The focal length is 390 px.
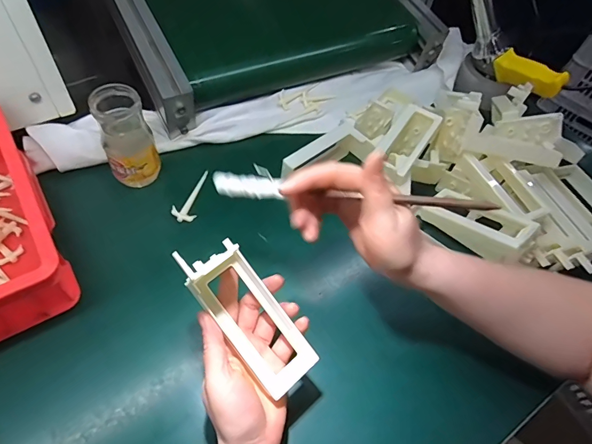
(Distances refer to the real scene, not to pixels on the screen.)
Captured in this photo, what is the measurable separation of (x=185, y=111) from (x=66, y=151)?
6.46 inches

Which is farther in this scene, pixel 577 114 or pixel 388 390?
pixel 577 114

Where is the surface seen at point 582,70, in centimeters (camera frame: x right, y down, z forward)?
(82.4, -43.7, 114.6)

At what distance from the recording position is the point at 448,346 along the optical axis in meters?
0.425

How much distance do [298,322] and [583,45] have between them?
1.239 metres

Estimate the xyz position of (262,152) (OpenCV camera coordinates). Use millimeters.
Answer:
(-49, -101, 555)

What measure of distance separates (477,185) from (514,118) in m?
0.111

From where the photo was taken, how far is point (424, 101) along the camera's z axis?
0.656m

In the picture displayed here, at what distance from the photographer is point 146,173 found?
48.2cm

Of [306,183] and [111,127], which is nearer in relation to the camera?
[306,183]

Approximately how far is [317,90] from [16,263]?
474 mm

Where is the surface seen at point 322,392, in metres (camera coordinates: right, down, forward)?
(0.026, 0.172, 0.393)

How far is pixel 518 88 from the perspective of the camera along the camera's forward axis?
597 millimetres

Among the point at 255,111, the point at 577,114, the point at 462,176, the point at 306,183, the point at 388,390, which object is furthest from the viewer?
the point at 577,114

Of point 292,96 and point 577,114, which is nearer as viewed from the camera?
point 292,96

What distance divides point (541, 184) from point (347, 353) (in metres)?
0.333

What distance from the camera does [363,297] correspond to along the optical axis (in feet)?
1.483

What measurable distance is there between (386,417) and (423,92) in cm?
51.0

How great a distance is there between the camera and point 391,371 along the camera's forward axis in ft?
1.347

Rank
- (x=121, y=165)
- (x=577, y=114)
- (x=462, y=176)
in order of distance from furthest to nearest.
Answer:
(x=577, y=114), (x=462, y=176), (x=121, y=165)

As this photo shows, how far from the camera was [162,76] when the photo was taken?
1.605ft

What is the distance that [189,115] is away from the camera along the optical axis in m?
0.514

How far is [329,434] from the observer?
0.371m
